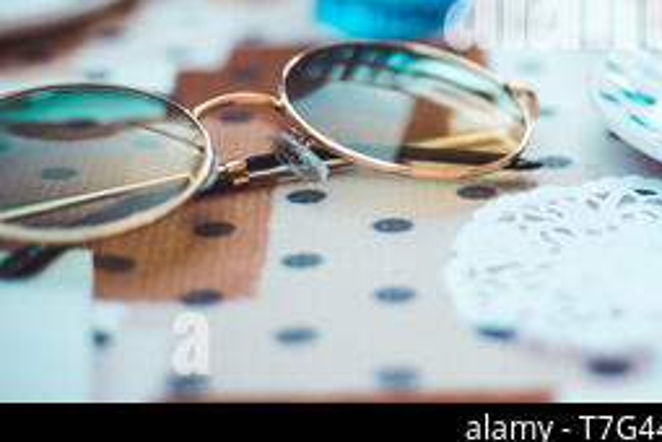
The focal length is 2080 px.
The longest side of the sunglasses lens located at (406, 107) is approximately 58 millimeters.
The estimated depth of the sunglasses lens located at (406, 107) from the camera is 498 millimeters.
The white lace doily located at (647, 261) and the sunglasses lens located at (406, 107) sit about 85 millimeters from each other.
